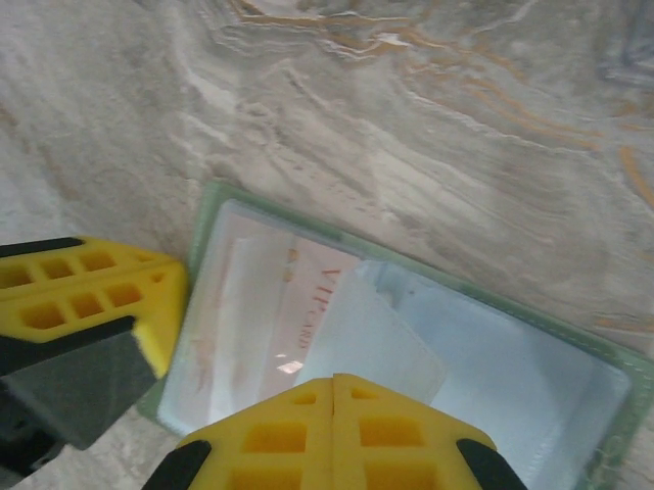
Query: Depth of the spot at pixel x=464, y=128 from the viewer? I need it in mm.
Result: 126 mm
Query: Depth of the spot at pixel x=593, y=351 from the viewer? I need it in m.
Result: 0.118 m
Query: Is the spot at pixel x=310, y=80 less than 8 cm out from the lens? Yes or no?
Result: no
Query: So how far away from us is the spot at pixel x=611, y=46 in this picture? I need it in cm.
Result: 11.2 cm
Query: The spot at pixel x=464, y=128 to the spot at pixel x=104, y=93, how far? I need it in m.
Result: 0.153 m
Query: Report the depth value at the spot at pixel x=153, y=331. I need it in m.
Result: 0.133 m
